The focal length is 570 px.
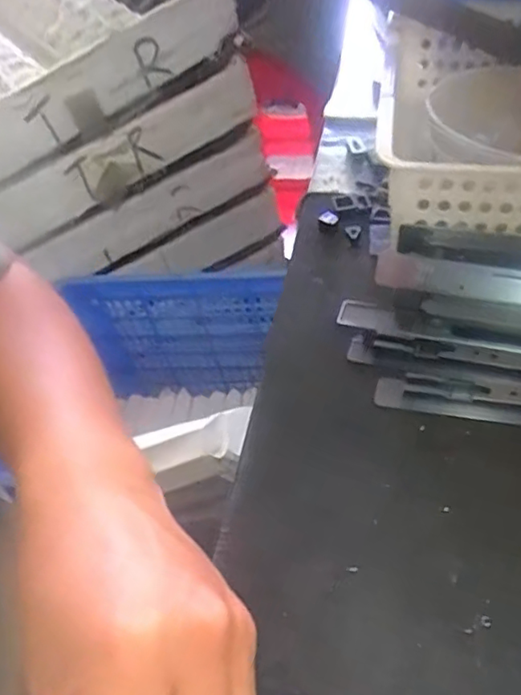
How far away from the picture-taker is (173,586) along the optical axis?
0.190m

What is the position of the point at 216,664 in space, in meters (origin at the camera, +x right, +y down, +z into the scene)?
(-0.015, 0.106, 0.178)

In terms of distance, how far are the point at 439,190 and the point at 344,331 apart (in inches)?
4.47

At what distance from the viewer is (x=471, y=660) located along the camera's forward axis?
25.1cm

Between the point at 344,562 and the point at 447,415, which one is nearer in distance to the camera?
the point at 344,562

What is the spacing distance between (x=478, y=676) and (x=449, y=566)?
0.058 meters

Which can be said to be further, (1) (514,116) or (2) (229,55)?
(2) (229,55)

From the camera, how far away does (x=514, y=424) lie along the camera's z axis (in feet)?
1.111

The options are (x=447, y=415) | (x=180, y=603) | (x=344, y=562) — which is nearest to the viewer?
(x=180, y=603)

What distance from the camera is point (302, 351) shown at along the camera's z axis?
40.5cm

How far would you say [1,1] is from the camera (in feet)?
3.573

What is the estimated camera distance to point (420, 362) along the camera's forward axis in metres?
0.373

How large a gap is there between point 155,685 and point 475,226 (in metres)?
0.366

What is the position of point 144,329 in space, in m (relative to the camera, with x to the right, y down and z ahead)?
(-0.166, -0.019, 0.901)

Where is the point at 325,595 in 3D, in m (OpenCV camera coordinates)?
(0.034, 0.134, 0.286)

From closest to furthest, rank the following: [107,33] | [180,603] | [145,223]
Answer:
[180,603]
[107,33]
[145,223]

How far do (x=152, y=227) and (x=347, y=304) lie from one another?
2.226ft

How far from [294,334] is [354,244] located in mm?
104

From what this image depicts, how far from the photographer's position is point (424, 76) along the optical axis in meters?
0.585

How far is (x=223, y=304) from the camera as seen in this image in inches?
33.90

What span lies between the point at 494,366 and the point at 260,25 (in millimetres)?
945

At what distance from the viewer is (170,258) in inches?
42.87

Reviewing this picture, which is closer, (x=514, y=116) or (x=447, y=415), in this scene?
(x=447, y=415)
